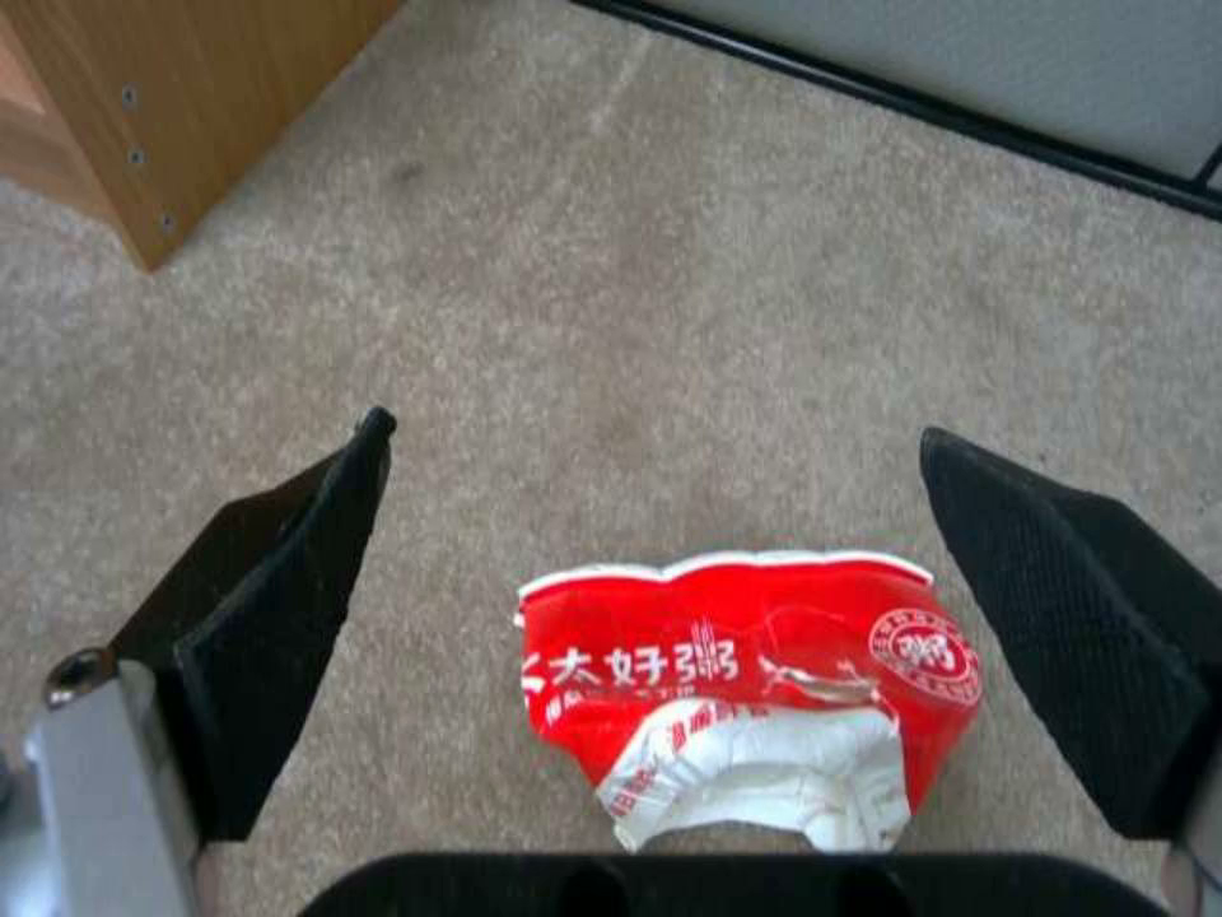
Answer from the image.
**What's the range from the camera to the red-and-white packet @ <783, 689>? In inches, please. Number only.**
7.6

